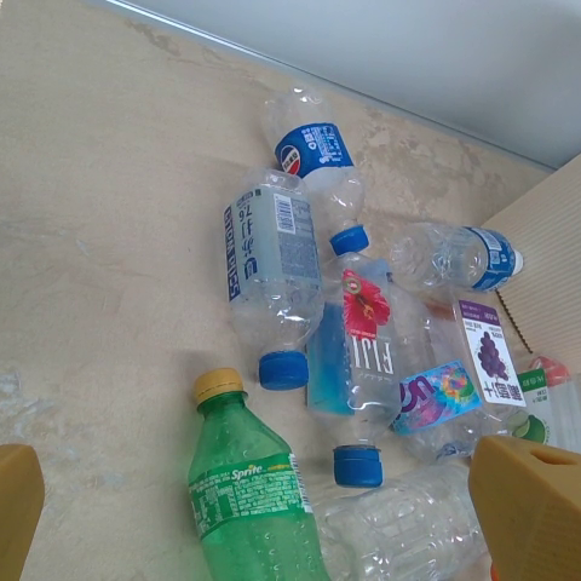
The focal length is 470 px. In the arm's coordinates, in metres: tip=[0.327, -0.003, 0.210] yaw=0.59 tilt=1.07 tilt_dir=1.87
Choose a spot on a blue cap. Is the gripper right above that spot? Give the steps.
Blue cap: pixel (282, 369)
Where the gripper would land: (76, 527)
Offset right in the picture ≈ 0.106 m
Offset up in the picture ≈ 0.093 m
Picture right, in the arm's axes = (cos(yaw), sin(yaw)) = (cos(0.59), sin(0.59)) = (0.831, 0.556)
Picture up, in the arm's axes = (-sin(yaw), cos(yaw)) = (-0.556, 0.831)
Move = offset right × picture right + offset up × picture up = 0.106 × (0.831, 0.556) + 0.093 × (-0.556, 0.831) = (0.036, 0.136) m
Goal = tip + move = (0.327, -0.003) + (0.036, 0.136) = (0.363, 0.133) m
Length of the move = √(0.036² + 0.136²) = 0.141 m
Lined up (within 0.02 m)? 0.141 ≥ 0.02, so no
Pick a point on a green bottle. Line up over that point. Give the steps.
Green bottle: pixel (256, 523)
Where the gripper would land: (76, 527)
Offset right in the picture ≈ 0.077 m
Offset up in the picture ≈ 0.002 m
Picture right, in the arm's axes = (cos(yaw), sin(yaw)) = (cos(0.59), sin(0.59)) = (0.831, 0.556)
Picture up, in the arm's axes = (-sin(yaw), cos(yaw)) = (-0.556, 0.831)
Move = offset right × picture right + offset up × picture up = 0.077 × (0.831, 0.556) + 0.002 × (-0.556, 0.831) = (0.063, 0.044) m
Goal = tip + move = (0.327, -0.003) + (0.063, 0.044) = (0.390, 0.041) m
Length of the move = √(0.063² + 0.044²) = 0.077 m
Lined up to begin with (within 0.02 m)? 0.077 ≥ 0.02, so no
